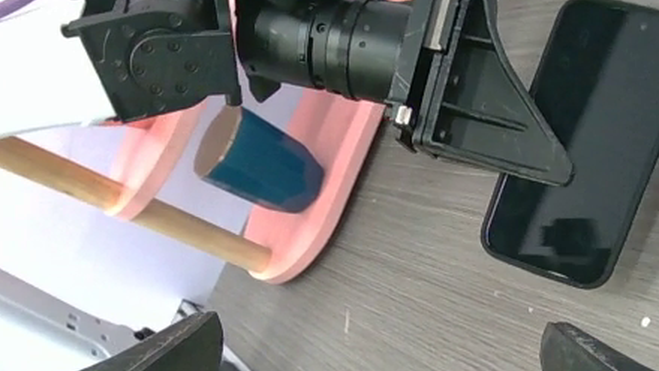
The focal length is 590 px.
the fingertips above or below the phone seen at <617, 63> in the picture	below
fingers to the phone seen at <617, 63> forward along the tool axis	20 centimetres
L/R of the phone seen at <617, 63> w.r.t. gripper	right
